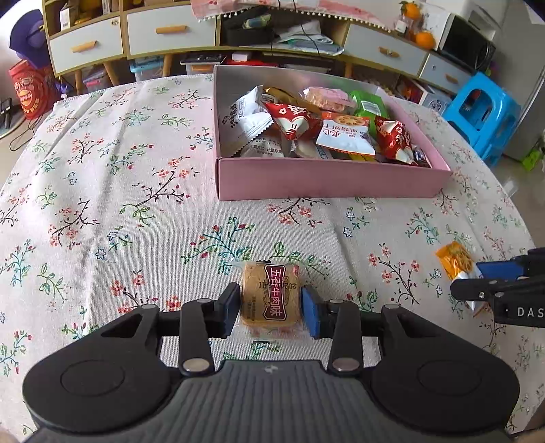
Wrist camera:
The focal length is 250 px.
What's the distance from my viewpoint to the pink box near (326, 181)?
20.4 cm
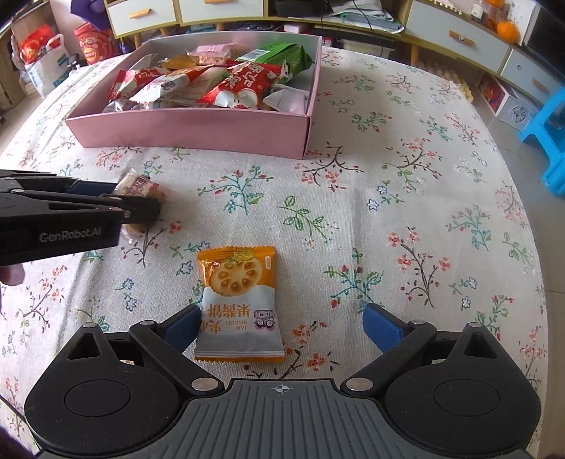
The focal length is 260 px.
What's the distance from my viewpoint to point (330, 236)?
17.6 cm
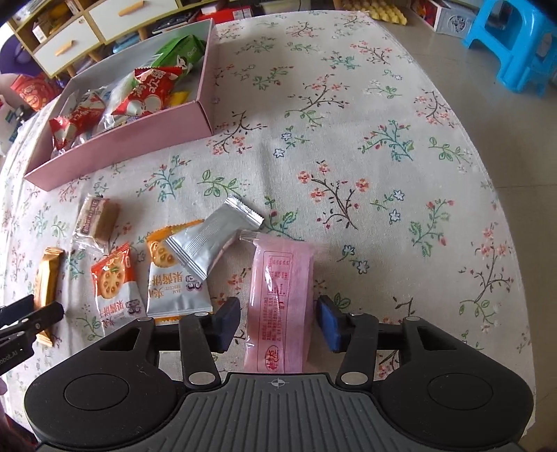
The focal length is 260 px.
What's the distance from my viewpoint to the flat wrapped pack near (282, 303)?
12.3 cm
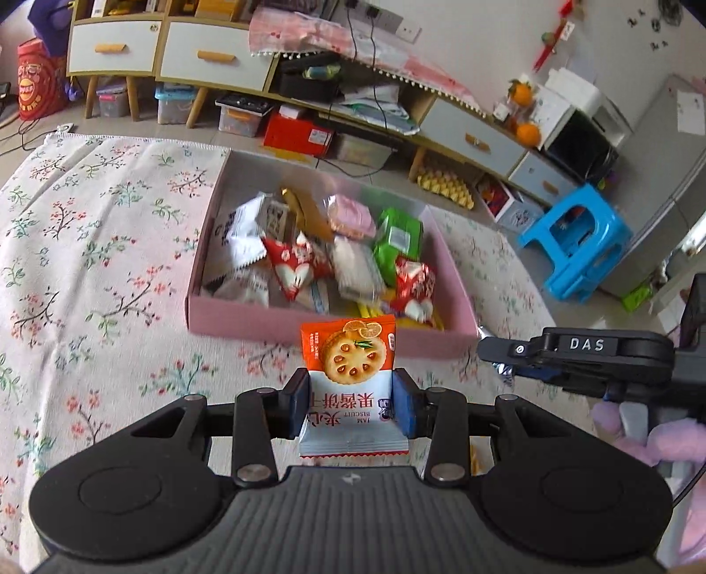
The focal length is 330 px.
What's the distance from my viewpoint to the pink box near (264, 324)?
22.3 cm
